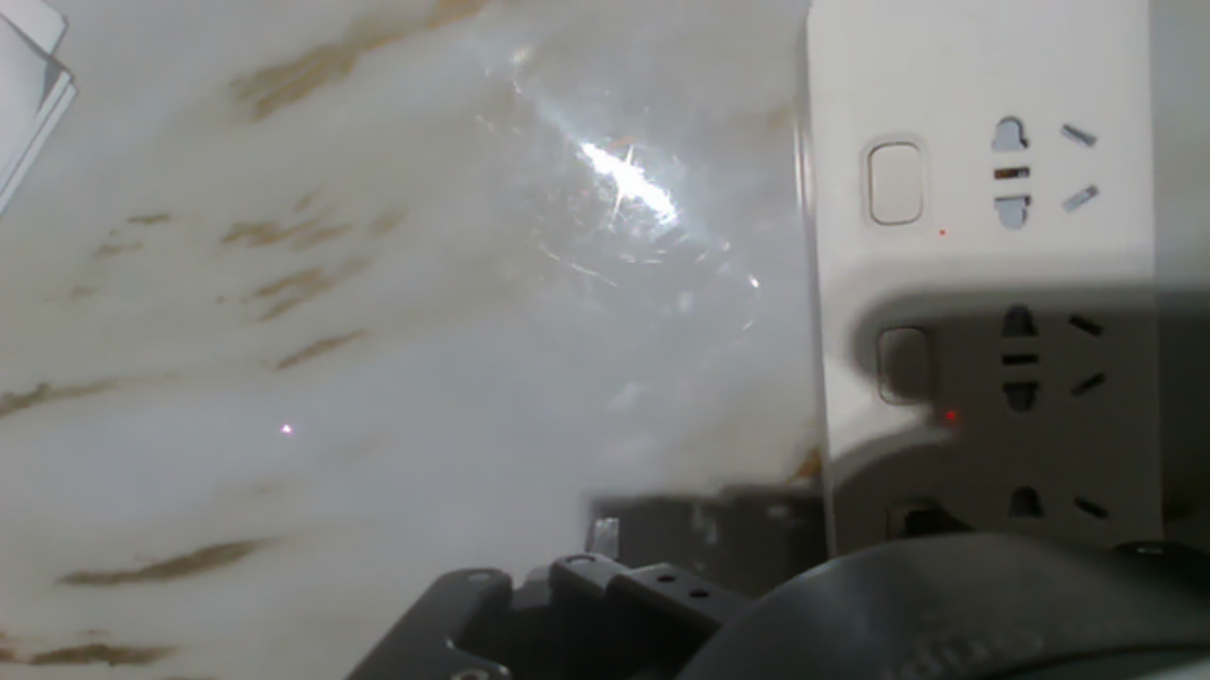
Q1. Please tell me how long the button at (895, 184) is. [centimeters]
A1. around 1.9 cm

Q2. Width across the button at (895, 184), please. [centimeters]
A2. around 1.2 cm

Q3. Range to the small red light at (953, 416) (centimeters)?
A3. around 20.6 cm

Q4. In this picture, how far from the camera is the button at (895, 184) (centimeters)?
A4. around 20.3 cm

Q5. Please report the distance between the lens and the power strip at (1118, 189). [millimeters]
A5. around 197 mm

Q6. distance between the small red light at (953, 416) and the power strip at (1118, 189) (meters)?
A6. around 0.063 m

